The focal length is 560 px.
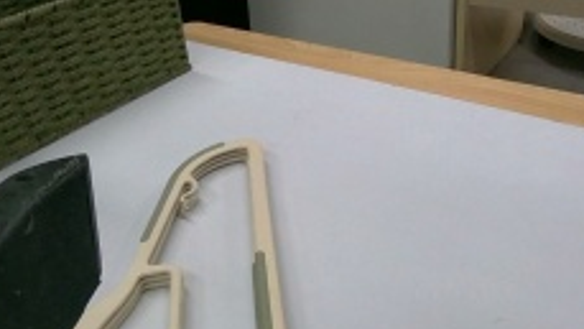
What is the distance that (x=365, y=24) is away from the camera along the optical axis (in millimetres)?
1717

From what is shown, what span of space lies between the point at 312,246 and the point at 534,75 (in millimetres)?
1662

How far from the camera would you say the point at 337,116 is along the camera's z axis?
50.3 centimetres

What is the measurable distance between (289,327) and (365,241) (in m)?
0.081

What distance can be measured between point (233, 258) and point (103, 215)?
118 mm

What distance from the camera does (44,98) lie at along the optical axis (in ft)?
1.638

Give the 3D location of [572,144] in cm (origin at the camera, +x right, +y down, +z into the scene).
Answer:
(21.7, -1.6, 42.3)

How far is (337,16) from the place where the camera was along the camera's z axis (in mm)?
1757

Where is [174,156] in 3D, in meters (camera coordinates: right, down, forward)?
(-0.100, -0.007, 0.476)

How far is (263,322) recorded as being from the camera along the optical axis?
310mm

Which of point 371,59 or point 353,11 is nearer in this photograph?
point 371,59

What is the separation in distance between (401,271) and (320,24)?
1.565 metres

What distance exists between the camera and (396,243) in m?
0.357

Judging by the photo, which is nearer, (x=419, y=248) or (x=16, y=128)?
(x=419, y=248)

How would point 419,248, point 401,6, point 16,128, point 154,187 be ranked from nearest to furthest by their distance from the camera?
point 419,248 < point 154,187 < point 16,128 < point 401,6

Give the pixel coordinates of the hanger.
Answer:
(258, 253)

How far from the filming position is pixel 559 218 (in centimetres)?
35.8

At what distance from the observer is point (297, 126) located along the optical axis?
1.619 feet
